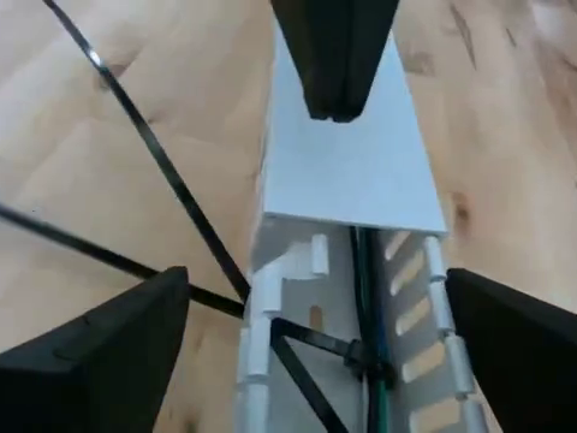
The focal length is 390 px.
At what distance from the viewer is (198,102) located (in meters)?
0.20

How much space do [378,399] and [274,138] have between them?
0.08 metres

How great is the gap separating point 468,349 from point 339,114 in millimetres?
66

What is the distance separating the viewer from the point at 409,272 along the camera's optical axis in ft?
0.36

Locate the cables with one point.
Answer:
[361,300]

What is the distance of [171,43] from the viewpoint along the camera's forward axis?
0.756 feet

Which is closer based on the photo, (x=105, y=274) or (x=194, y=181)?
(x=105, y=274)

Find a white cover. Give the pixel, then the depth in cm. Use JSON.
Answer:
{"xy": [349, 168], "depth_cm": 11.3}

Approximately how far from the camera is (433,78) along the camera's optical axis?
256 millimetres

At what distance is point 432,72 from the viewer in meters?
0.26

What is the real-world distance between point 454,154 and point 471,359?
0.473 feet

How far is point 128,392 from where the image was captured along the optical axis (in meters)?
0.07

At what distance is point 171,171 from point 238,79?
79 millimetres

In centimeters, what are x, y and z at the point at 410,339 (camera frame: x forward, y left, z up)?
(10.6, -3.3, -3.4)

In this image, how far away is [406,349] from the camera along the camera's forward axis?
10.7 cm

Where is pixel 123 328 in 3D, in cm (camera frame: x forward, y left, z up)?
(7.0, 3.0, -2.0)

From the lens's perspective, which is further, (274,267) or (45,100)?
(45,100)

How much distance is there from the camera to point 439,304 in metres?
0.10

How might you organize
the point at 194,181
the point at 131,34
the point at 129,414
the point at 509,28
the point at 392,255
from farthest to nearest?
the point at 509,28 → the point at 131,34 → the point at 194,181 → the point at 392,255 → the point at 129,414
